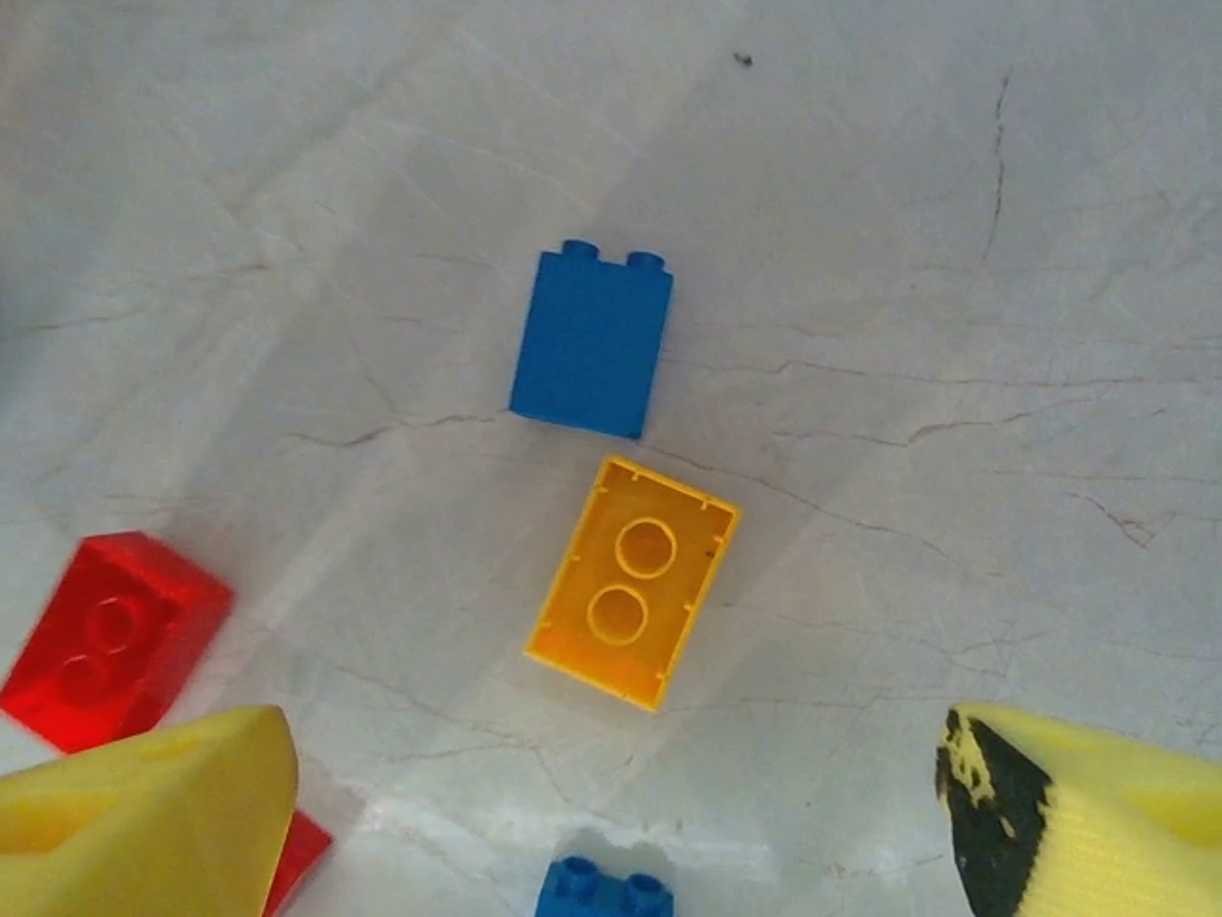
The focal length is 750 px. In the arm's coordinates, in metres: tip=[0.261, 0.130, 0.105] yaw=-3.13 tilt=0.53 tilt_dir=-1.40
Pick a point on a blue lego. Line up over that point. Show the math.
Blue lego: pixel (596, 319)
Going straight down, the gripper lands at: (642, 642)
Offset right in the image ~ -0.010 m
Offset up in the image ~ 0.072 m
Image right, in the arm's axes = (cos(yaw), sin(yaw)) = (cos(-3.13), sin(-3.13)) = (-1.000, -0.012)
Image up, in the arm's axes = (-sin(yaw), cos(yaw)) = (0.012, -1.000)
Move = offset right * image right + offset up * image up = -0.010 * (-1.000, -0.012) + 0.072 * (0.012, -1.000) = (0.011, -0.072) m
Target = tip + move = (0.261, 0.130) + (0.011, -0.072) = (0.272, 0.058) m
Length of the move = sqrt(0.011**2 + (-0.072)**2) = 0.073 m
Lined up to begin with (within 0.02 m)? 0.073 >= 0.02, so no
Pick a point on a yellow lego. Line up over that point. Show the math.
Yellow lego: pixel (652, 535)
Going straight down, the gripper lands at: (642, 642)
Offset right in the image ~ 0.002 m
Offset up in the image ~ 0.023 m
Image right, in the arm's axes = (cos(yaw), sin(yaw)) = (cos(-3.13), sin(-3.13)) = (-1.000, -0.012)
Image up, in the arm's axes = (-sin(yaw), cos(yaw)) = (0.012, -1.000)
Move = offset right * image right + offset up * image up = 0.002 * (-1.000, -0.012) + 0.023 * (0.012, -1.000) = (-0.002, -0.023) m
Target = tip + move = (0.261, 0.130) + (-0.002, -0.023) = (0.259, 0.107) m
Length of the move = sqrt((-0.002)**2 + (-0.023)**2) = 0.023 m
Lined up to begin with (within 0.02 m)? 0.023 >= 0.02, so no
